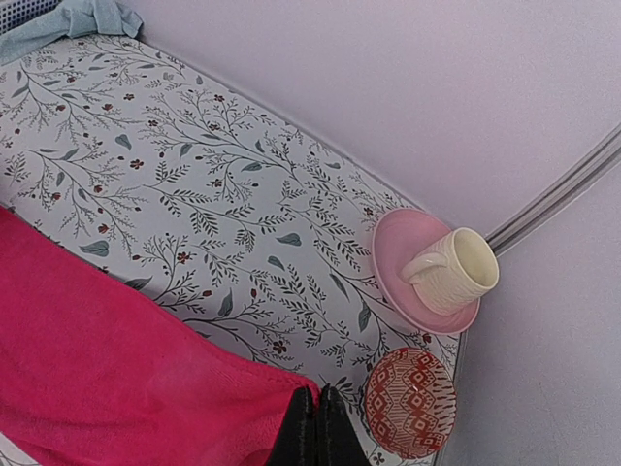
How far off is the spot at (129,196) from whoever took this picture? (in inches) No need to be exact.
~13 in
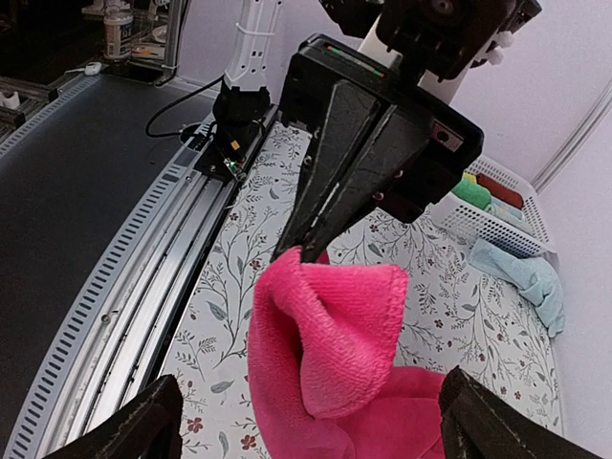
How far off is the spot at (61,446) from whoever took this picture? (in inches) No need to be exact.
~9 in
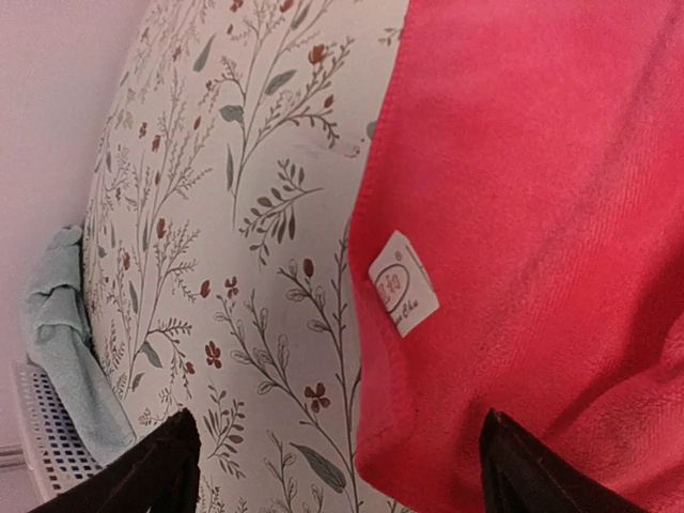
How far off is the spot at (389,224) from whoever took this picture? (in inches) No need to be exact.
~5 in
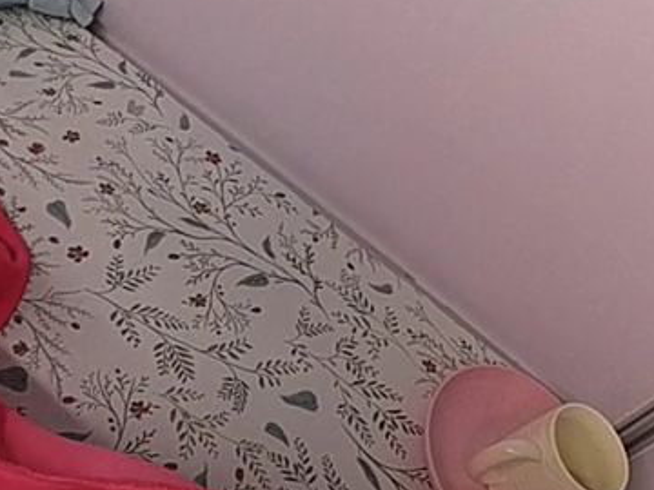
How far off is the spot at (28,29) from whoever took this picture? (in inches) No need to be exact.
~25 in
